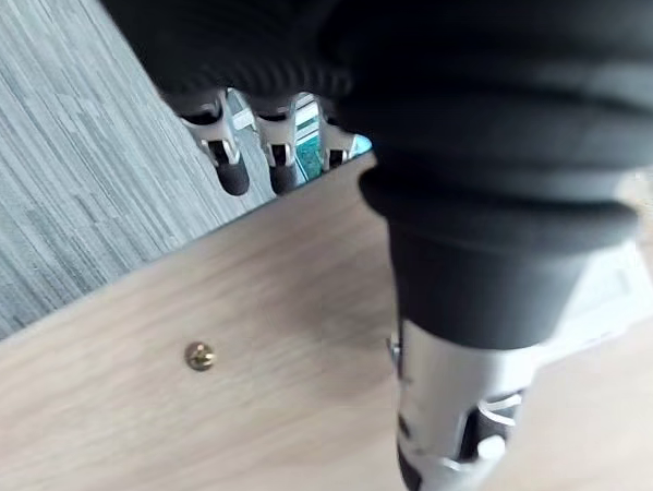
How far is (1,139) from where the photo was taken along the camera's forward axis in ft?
2.388

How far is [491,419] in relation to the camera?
58 mm

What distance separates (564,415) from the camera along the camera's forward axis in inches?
4.22

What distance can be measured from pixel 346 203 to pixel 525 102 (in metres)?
0.063

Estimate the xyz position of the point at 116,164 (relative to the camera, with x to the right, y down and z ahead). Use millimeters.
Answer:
(-606, -233, 964)

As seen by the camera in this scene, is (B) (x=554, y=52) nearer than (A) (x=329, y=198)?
Yes

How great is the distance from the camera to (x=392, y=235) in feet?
0.198

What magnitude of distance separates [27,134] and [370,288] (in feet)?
3.327

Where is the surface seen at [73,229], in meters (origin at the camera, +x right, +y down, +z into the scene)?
(-0.627, -0.039, 0.822)

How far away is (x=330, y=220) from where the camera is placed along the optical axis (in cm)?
10.2

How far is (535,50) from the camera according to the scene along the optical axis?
0.039 meters

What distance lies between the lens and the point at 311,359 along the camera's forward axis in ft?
0.355

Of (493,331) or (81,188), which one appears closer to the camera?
(493,331)

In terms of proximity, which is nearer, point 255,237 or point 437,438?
point 437,438

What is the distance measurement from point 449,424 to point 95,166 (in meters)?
1.096

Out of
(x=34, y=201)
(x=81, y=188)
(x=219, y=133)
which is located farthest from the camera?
(x=81, y=188)

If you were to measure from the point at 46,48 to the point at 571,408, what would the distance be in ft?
4.035

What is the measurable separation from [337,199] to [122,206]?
104.3 centimetres

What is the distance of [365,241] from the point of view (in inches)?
4.05

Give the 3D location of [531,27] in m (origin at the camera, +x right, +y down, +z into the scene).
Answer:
(0.023, -0.025, 0.038)

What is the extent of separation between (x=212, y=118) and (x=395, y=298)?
0.305ft

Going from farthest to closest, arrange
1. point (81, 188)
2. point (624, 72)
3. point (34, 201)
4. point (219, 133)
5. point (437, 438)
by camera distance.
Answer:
point (81, 188)
point (34, 201)
point (219, 133)
point (437, 438)
point (624, 72)

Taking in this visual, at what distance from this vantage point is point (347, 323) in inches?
4.17
